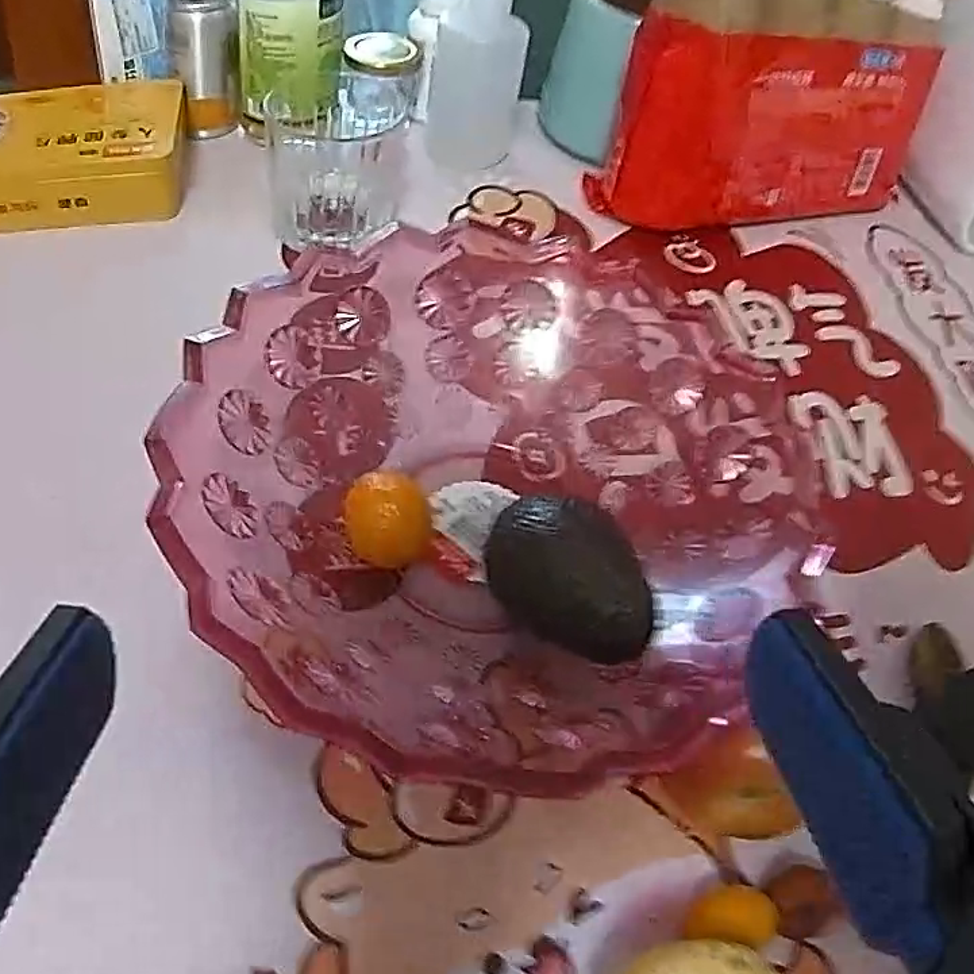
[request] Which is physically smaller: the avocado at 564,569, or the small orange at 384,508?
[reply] small orange
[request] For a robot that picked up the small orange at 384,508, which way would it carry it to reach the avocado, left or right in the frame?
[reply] right
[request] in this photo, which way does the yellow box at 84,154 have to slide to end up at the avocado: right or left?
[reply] right
